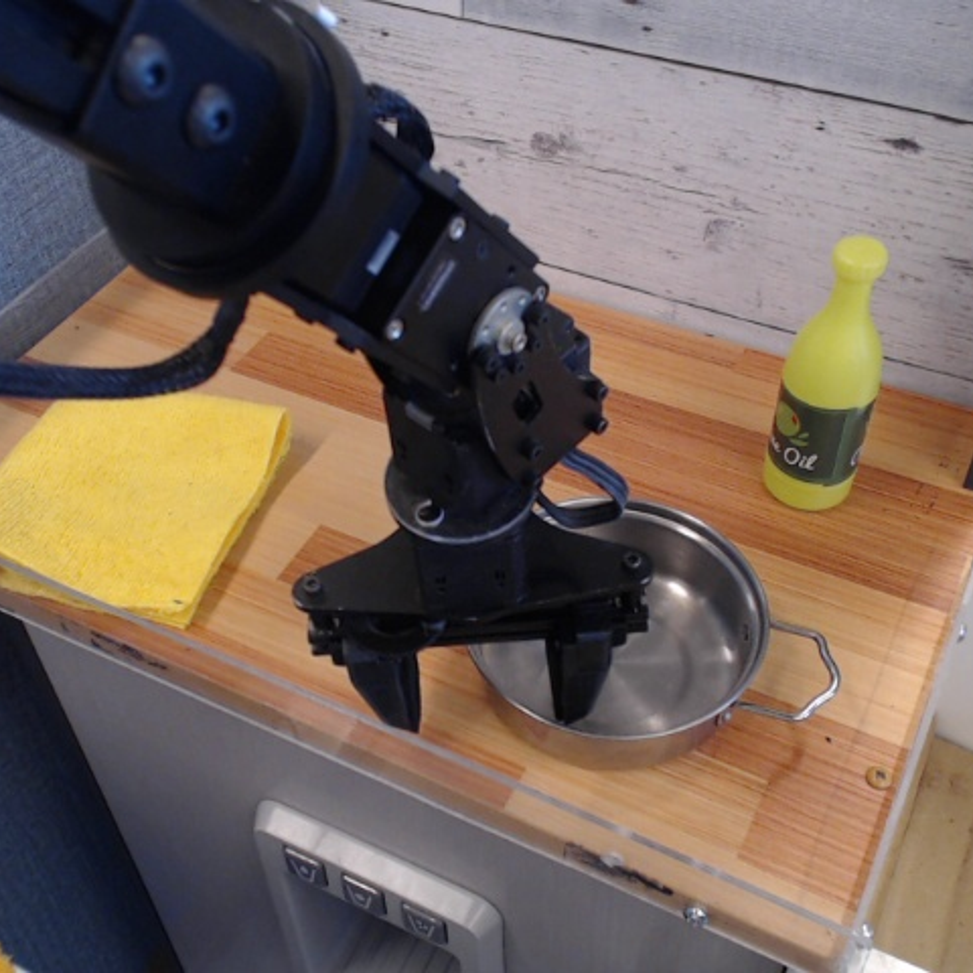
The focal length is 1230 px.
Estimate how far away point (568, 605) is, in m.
0.364
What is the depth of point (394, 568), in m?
0.353
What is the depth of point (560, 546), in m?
0.355
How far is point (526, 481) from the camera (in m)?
0.293
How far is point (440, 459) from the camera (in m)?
0.292
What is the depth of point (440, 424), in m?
0.281
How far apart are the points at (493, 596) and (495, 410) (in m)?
0.088
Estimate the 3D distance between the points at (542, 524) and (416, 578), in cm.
4.1
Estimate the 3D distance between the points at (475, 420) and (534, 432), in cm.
1.4
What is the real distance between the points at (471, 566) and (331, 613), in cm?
6.0
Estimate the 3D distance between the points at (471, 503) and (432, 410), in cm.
2.7
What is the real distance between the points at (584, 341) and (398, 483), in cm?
6.0
